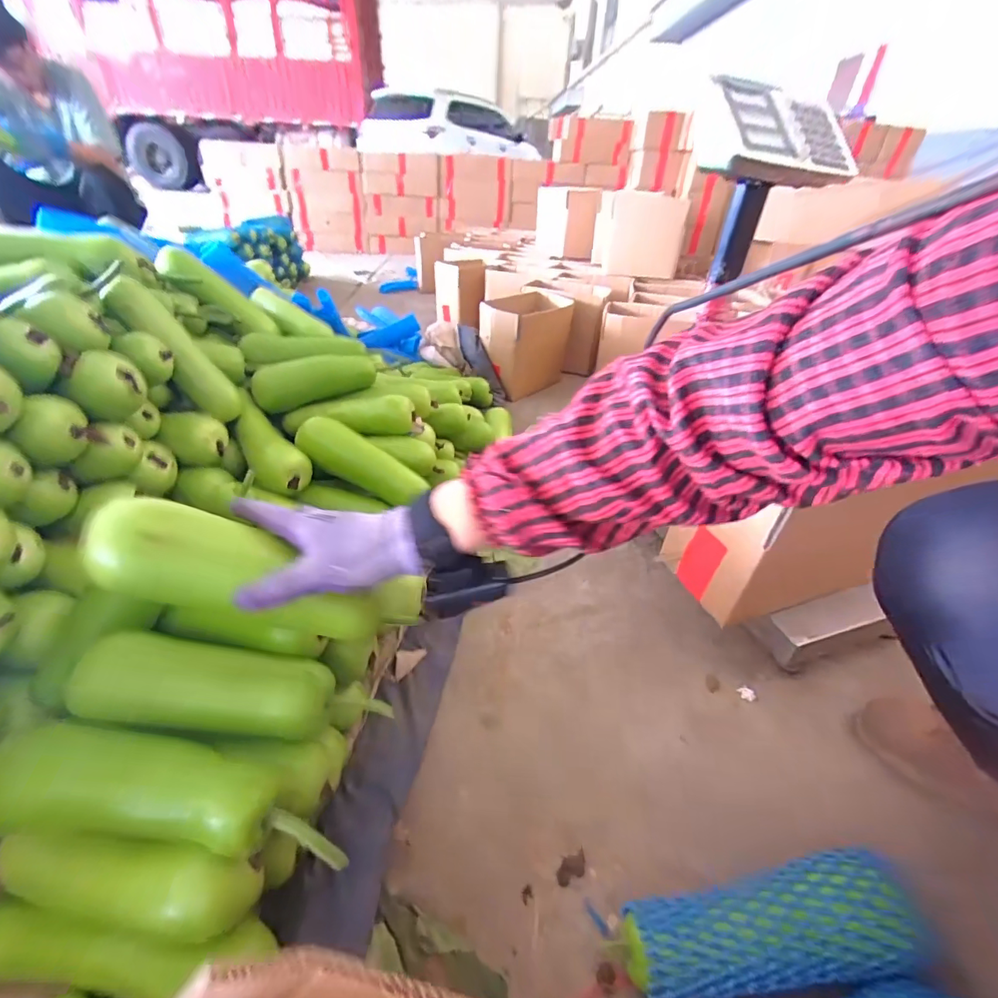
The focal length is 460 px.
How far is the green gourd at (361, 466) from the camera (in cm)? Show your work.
Endpoints: (299, 426), (415, 498)
Real size ≈ 20.5 cm
Apparent size = √((415 − 299)² + (498 − 426)²) = 137 px
Distance from the camera = focal length × real size / apparent size = 460 × 20.5 / 137 = 68.8 cm
